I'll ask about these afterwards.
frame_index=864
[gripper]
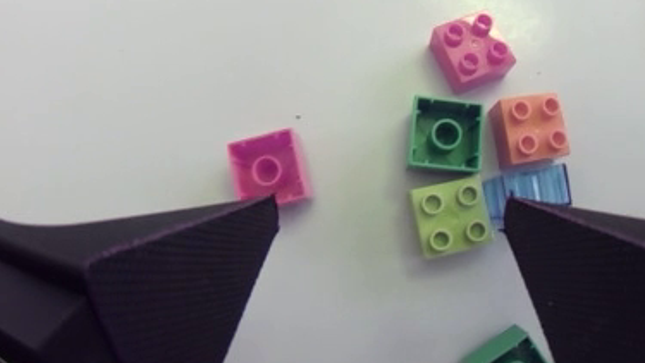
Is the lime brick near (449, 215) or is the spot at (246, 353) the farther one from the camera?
spot at (246, 353)
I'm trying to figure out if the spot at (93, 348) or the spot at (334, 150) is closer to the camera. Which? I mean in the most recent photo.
spot at (93, 348)
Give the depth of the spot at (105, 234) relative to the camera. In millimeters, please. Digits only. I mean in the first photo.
61
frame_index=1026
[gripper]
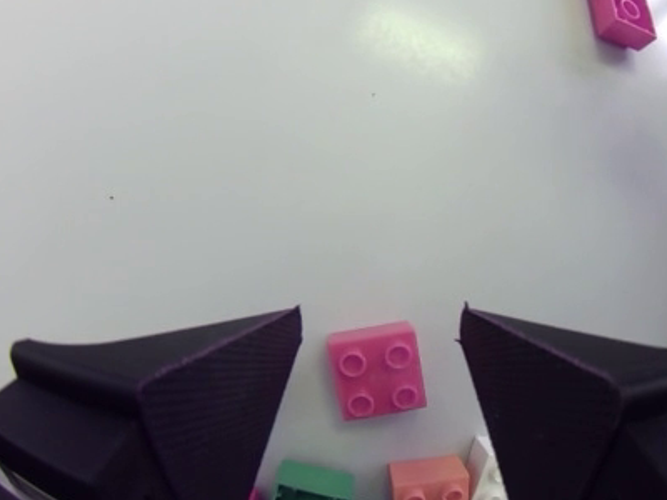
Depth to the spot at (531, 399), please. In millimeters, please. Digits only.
62
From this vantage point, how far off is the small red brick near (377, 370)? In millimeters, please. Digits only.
129
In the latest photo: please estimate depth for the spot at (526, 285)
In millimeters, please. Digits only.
145
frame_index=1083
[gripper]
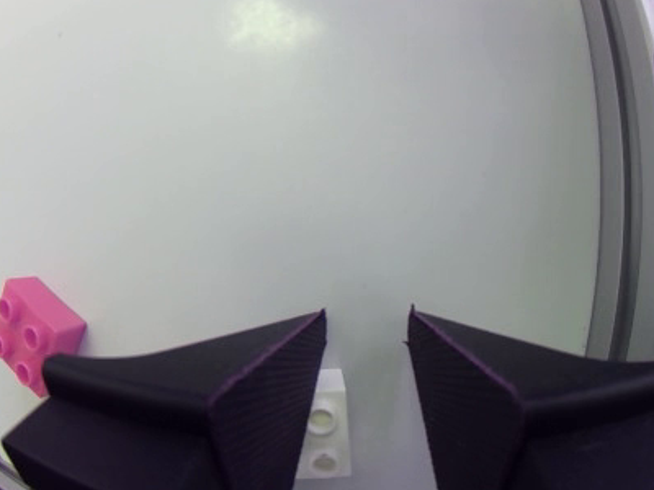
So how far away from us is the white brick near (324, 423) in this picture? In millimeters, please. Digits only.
103
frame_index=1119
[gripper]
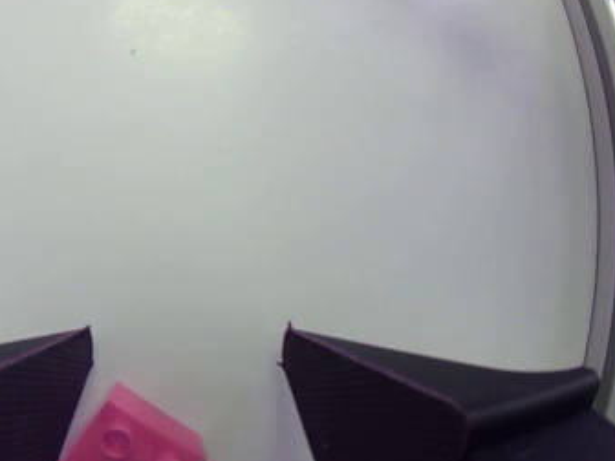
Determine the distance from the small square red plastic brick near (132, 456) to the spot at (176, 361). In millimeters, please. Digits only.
32
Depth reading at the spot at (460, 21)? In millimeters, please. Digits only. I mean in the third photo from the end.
147
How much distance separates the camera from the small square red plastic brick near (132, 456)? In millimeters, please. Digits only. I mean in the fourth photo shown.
88
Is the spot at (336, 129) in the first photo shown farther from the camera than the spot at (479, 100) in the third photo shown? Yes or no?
yes
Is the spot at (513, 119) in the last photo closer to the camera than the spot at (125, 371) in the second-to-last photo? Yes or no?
no
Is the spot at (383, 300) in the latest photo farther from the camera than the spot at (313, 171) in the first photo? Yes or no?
no
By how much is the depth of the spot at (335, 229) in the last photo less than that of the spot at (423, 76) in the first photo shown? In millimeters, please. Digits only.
51
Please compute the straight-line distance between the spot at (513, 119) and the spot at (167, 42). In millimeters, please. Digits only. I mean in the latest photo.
152
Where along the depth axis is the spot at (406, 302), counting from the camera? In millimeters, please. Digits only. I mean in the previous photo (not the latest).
118
